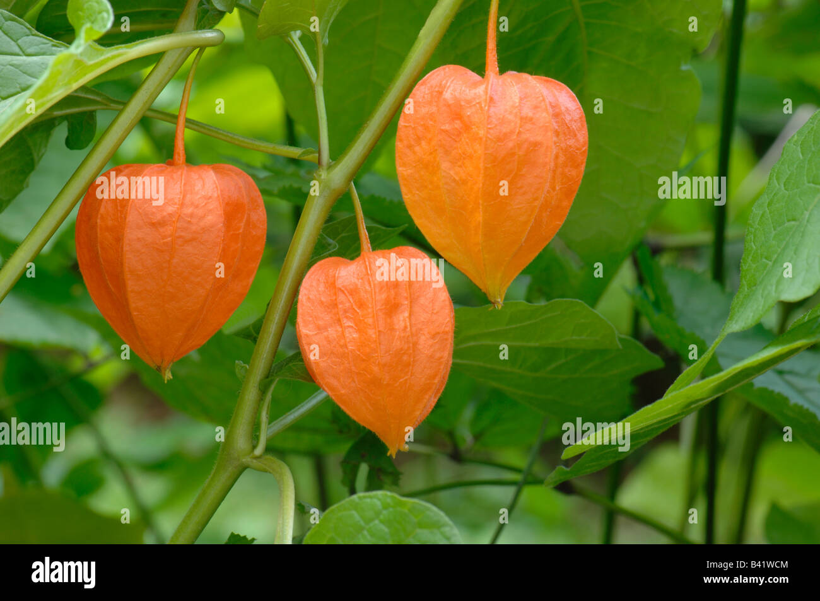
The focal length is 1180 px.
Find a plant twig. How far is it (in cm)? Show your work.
Position in the image: (522, 478)
Opposite edges: (494, 543), (547, 420)
Apparent span = √((547 - 494)² + (543 - 420)²) = 134 px
Actual span ≈ 4.3 cm
Distance from the camera = focal length · actual span / apparent span = 1180 · 4.3 / 134 = 37.9 cm
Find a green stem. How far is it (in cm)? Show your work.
Position in the image: (576, 490)
Opposite edges: (404, 493), (692, 542)
Apparent span = √((692 - 404)² + (542 - 493)²) = 292 px
Actual span ≈ 9.9 cm
Distance from the camera = focal length · actual span / apparent span = 1180 · 9.9 / 292 = 40.0 cm
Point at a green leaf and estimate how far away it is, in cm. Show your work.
Position in the image: (551, 357)
Opposite edges: (456, 333), (659, 366)
Apparent span = √((659 - 456)² + (366 - 333)²) = 206 px
Actual span ≈ 6.1 cm
Distance from the camera = focal length · actual span / apparent span = 1180 · 6.1 / 206 = 34.9 cm
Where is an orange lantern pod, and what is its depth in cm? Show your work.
Position in the image: (171, 250)
Opposite edges: (146, 361), (197, 56)
Apparent span = √((197 - 146)² + (361 - 56)²) = 309 px
Actual span ≈ 7.4 cm
Distance from the camera = focal length · actual span / apparent span = 1180 · 7.4 / 309 = 28.3 cm
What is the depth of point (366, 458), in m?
0.344
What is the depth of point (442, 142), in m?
0.270
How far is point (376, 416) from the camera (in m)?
0.274
